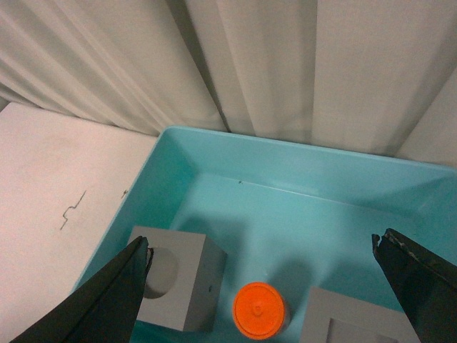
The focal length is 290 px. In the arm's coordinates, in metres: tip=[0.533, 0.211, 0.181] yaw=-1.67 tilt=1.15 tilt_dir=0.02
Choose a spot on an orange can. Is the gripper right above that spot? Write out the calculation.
Orange can: pixel (260, 312)
Spot straight below the gripper: (288, 318)
Offset right in the picture ≈ -0.022 m
Offset up in the picture ≈ 0.003 m
Picture right, in the arm's axes = (cos(yaw), sin(yaw)) = (cos(-1.67), sin(-1.67)) = (-0.099, -0.995)
Picture up, in the arm's axes = (-sin(yaw), cos(yaw)) = (0.995, -0.099)
Move = offset right * picture right + offset up * picture up = -0.022 * (-0.099, -0.995) + 0.003 * (0.995, -0.099) = (0.005, 0.022) m
Goal = tip + move = (0.533, 0.211) + (0.005, 0.022) = (0.538, 0.233) m
Length of the move = sqrt(0.005^2 + 0.022^2) = 0.023 m
Lined up (within 0.02 m)? 0.023 >= 0.02, so no
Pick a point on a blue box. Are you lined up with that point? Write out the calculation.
Blue box: pixel (294, 211)
Spot straight below the gripper: (288, 318)
Offset right in the picture ≈ 0.017 m
Offset up in the picture ≈ 0.130 m
Picture right, in the arm's axes = (cos(yaw), sin(yaw)) = (cos(-1.67), sin(-1.67)) = (-0.099, -0.995)
Picture up, in the arm's axes = (-sin(yaw), cos(yaw)) = (0.995, -0.099)
Move = offset right * picture right + offset up * picture up = 0.017 * (-0.099, -0.995) + 0.130 * (0.995, -0.099) = (0.128, -0.030) m
Goal = tip + move = (0.533, 0.211) + (0.128, -0.030) = (0.661, 0.181) m
Length of the move = sqrt(0.128^2 + (-0.030)^2) = 0.131 m
Lined up (within 0.02 m)? 0.131 >= 0.02, so no
